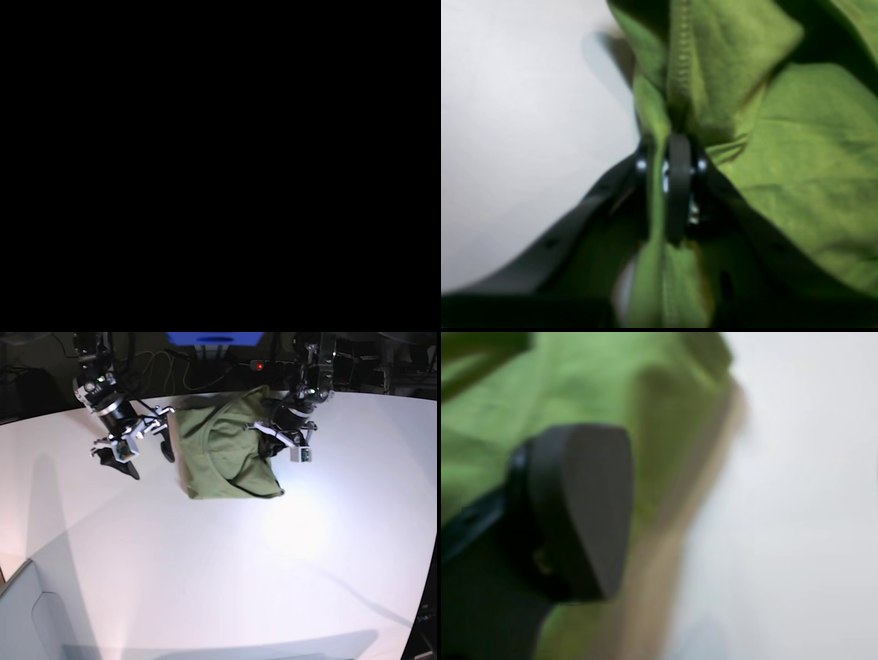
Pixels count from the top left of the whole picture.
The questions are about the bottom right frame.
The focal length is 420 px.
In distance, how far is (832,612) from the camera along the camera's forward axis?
16.8cm

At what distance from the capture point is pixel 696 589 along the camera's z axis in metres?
0.187

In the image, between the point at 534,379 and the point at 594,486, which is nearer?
the point at 594,486

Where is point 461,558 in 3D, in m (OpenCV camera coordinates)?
(-0.028, 0.009, 0.069)

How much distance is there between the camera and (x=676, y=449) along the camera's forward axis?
20.4 centimetres

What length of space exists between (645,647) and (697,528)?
5.6cm

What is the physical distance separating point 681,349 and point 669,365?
11mm

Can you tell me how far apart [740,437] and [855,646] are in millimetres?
113

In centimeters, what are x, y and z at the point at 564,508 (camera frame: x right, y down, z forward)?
(-1.5, 0.2, 7.6)

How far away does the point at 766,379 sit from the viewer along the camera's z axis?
224mm

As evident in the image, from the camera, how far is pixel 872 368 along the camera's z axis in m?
0.212

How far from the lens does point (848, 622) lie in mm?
165

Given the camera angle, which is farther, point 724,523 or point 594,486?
point 724,523

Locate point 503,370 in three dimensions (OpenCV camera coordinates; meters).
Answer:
(-0.070, -0.059, 0.215)

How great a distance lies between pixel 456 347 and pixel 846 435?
195 mm

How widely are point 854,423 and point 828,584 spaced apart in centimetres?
8.7

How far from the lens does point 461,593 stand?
69 mm

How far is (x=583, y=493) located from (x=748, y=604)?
0.393ft

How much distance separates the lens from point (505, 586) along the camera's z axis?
77mm

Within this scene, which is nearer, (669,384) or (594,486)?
(594,486)

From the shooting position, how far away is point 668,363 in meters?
0.189
